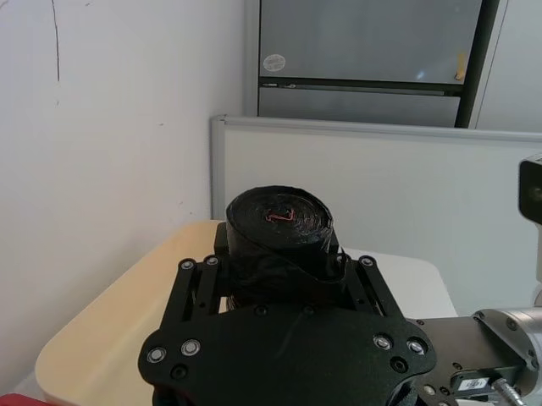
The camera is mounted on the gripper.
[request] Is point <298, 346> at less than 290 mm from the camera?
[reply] yep
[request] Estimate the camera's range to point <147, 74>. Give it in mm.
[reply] Around 541 mm.
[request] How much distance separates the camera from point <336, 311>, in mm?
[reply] Around 133 mm.
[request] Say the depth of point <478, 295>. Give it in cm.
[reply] Roughly 86.4 cm.
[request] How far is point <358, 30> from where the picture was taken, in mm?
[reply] Approximately 1126 mm.
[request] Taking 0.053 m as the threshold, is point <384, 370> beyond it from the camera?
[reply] yep
